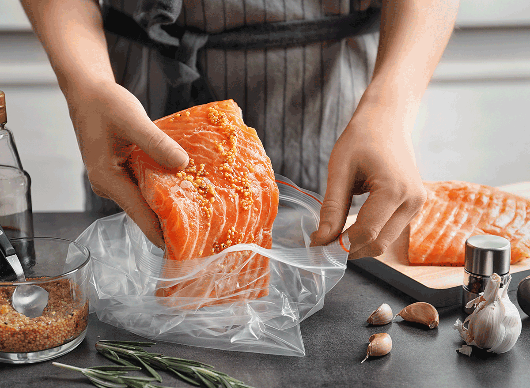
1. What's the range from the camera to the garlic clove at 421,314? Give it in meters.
0.61 meters
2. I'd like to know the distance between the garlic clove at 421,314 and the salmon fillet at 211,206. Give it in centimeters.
19 centimeters
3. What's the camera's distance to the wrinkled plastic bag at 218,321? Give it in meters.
0.59 meters
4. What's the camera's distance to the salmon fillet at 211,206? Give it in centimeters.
58 centimeters
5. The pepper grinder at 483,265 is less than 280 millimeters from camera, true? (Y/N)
N
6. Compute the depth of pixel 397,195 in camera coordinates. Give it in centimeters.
60 centimeters
